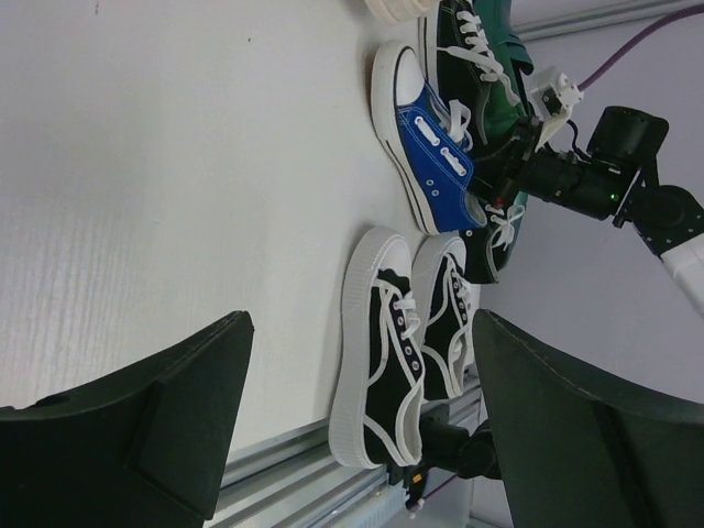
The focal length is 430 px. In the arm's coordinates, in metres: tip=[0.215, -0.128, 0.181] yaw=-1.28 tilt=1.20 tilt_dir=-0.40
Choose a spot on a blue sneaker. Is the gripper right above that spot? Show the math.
Blue sneaker: at (426, 138)
Spot straight below the gripper: (104, 289)
Offset right in the picture ≈ 0.324 m
Offset up in the picture ≈ 0.138 m
Picture right, in the arm's axes = (cos(yaw), sin(yaw)) = (cos(-1.28), sin(-1.28)) = (0.287, -0.958)
Picture up, in the arm's axes = (-sin(yaw), cos(yaw)) = (0.958, 0.287)
Move = offset right × picture right + offset up × picture up = 0.324 × (0.287, -0.958) + 0.138 × (0.958, 0.287) = (0.225, -0.271) m
New position = tip + move = (0.215, -0.128) + (0.225, -0.271) = (0.440, -0.399) m
Distance to move = √(0.225² + (-0.271)²) = 0.352 m
Lined up (within 0.02 m)? 0.352 ≥ 0.02, so no
